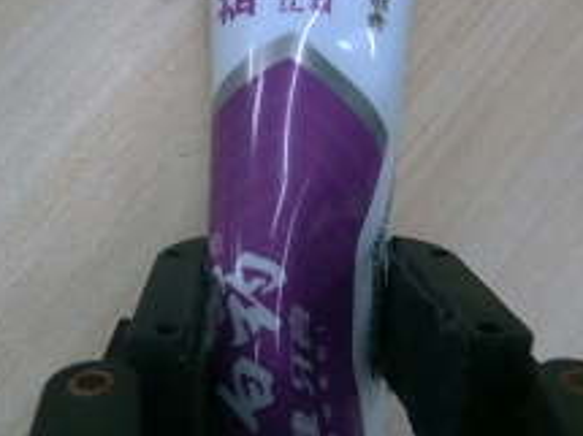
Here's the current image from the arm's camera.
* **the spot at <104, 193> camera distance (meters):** 0.110
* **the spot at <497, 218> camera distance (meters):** 0.125
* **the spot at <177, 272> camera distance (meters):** 0.083
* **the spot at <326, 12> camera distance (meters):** 0.085
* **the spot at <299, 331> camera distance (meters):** 0.080
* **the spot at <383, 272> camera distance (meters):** 0.091
